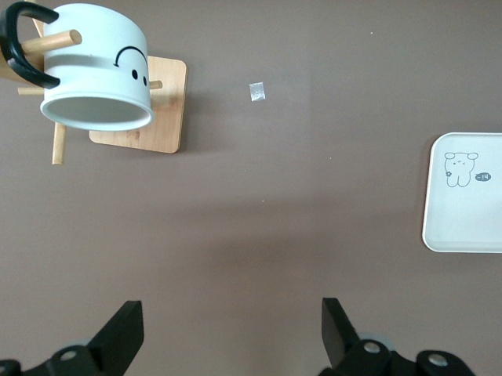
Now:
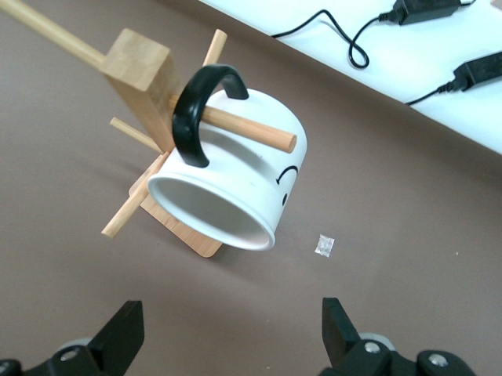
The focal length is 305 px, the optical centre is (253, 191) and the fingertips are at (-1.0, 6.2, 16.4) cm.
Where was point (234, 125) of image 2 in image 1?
[42, 46]
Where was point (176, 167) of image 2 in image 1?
[47, 94]
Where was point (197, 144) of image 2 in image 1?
[37, 72]
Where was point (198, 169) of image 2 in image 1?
[57, 87]
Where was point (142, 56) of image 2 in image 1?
out of view
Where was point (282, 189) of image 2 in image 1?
[125, 68]
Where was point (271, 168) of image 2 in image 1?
[104, 58]
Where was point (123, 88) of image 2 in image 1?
out of view
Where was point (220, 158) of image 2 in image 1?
[64, 72]
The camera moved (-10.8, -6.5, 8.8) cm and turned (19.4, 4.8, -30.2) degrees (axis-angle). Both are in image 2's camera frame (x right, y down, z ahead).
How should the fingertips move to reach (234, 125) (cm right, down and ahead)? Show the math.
Match in image 1: (42, 46)
Lens distortion: small
Without the rotation = (42, 46) rotated by (-19.4, -4.8, 30.2) degrees = (106, 70)
Parallax in x = 106 - 234 = -128 px
Pixels from centre = 106 - 253 = -147 px
Depth = (focal length · move right - pixels from centre · move ahead) / parallax = (305 · (-10.8) - (-147) · 8.8) / (-128) = (-3294 - (-1293.6)) / (-128) = -2000.4 / (-128) = 15.6 cm
Right of the camera = (x - centre x) · depth / focal length = (234 - 253) · 15.6 / 305 = -1.0 cm
Down from the camera = (y - centre y) · depth / focal length = (125 - 191) · 15.6 / 305 = -3.4 cm
Offset = (right, down, depth) - fingertips = (-1.0, -3.4, 15.6) - (-1.0, 6.2, 16.4) = (0.0, -9.6, -0.8) cm
Would the fingertips close on that exact spot? no
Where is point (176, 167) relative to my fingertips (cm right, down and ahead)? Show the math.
Match in image 1: (47, 94)
Lens distortion: small
Without the rotation = (47, 94) rotated by (-19.4, -4.8, 30.2) degrees = (81, 103)
Parallax in x = 81 - 176 = -95 px
Pixels from centre = 81 - 253 = -172 px
Depth = (focal length · move right - pixels from centre · move ahead) / parallax = (305 · (-10.8) - (-172) · 8.8) / (-95) = (-3294 - (-1513.6)) / (-95) = -1780.4 / (-95) = 18.7 cm
Right of the camera = (x - centre x) · depth / focal length = (176 - 253) · 18.7 / 305 = -4.7 cm
Down from the camera = (y - centre y) · depth / focal length = (167 - 191) · 18.7 / 305 = -1.5 cm
Offset = (right, down, depth) - fingertips = (-4.7, -1.5, 18.7) - (-1.0, 6.2, 16.4) = (-3.7, -7.7, 2.3) cm
Would the fingertips close on that exact spot? no
